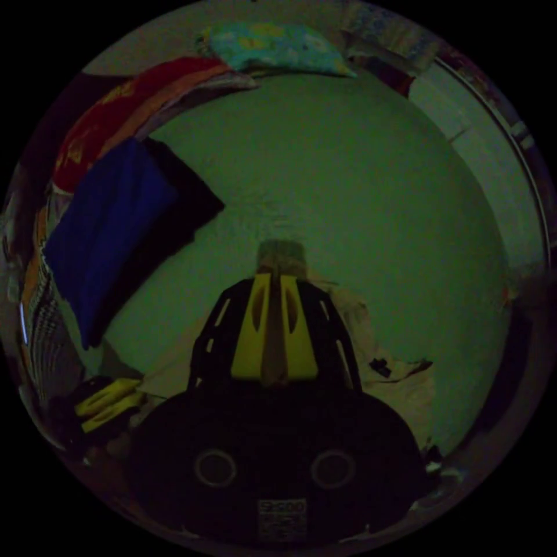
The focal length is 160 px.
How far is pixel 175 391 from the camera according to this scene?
8.25 inches

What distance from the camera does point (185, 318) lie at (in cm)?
21.2

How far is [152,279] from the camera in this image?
20.7 cm

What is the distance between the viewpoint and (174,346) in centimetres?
21.1

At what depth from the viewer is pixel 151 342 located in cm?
20.5

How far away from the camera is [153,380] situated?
0.20m
